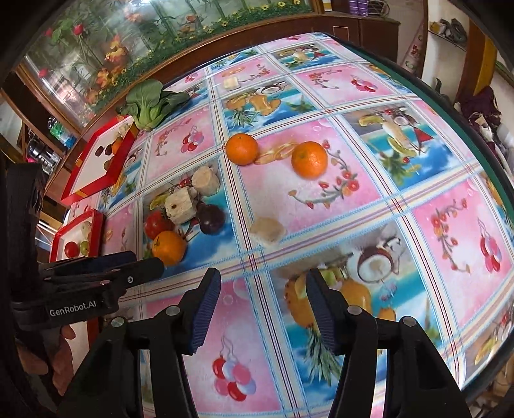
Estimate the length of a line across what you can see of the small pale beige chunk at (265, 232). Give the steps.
True size: about 2.3 cm
Edge pixels: (259, 241), (275, 218)
Size in pixels = sqrt((275 - 259)^2 + (241 - 218)^2) = 28 px
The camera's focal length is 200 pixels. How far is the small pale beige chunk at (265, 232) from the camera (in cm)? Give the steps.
Distance = focal length * true size / size in pixels = 200 * 2.3 / 28 = 16.4 cm
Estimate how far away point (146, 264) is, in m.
0.14
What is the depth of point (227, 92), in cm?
30.9
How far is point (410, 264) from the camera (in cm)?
13.2
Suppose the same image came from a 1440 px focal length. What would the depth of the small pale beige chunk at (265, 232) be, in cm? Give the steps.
Distance = focal length * true size / size in pixels = 1440 * 2.3 / 28 = 118.3 cm
